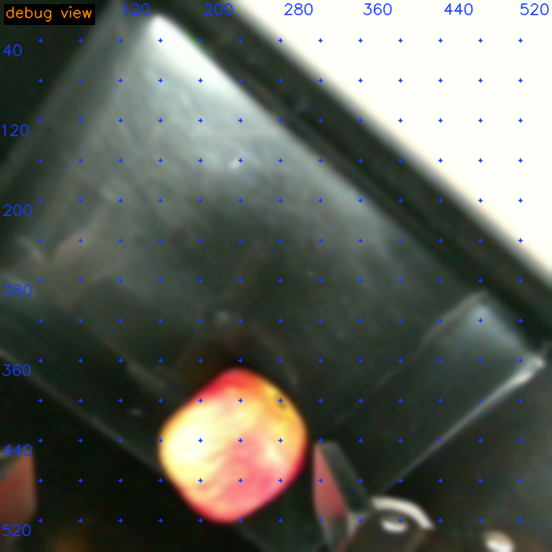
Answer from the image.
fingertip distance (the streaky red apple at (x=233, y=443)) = 8.6 cm
